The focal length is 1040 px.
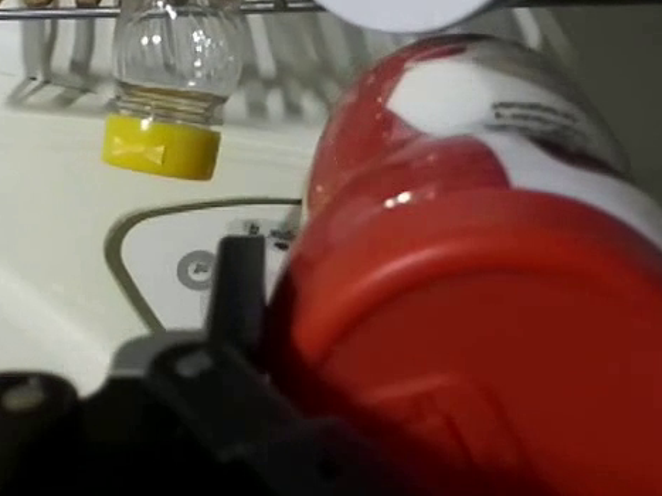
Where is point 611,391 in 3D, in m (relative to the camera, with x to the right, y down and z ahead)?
(0.035, 0.018, 0.134)

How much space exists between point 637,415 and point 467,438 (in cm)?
2.2

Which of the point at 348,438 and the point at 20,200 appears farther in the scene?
the point at 20,200

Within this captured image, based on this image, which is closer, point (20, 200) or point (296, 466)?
point (296, 466)

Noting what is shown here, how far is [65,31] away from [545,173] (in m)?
0.35

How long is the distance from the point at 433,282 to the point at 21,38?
1.211ft

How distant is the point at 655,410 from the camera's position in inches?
5.30

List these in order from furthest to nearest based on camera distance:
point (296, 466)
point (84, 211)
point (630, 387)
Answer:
point (84, 211)
point (630, 387)
point (296, 466)

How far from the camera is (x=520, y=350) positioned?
0.438ft

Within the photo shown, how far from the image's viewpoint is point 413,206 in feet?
0.45

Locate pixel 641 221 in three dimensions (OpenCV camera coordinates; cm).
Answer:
(4.1, -0.4, 14.0)

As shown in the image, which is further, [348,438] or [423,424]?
[423,424]

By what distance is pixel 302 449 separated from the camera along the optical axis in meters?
0.10

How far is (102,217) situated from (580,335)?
1.028ft

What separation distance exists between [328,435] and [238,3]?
0.25 m

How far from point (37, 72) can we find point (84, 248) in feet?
0.33

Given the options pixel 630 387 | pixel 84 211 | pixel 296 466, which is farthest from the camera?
pixel 84 211

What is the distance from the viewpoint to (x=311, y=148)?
1.461 feet

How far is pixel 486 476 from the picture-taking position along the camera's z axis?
0.457 feet

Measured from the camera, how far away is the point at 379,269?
132mm

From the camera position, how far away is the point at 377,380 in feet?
0.45

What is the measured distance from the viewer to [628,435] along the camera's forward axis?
0.14 metres

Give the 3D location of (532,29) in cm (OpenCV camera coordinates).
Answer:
(8.2, -9.0, 42.1)
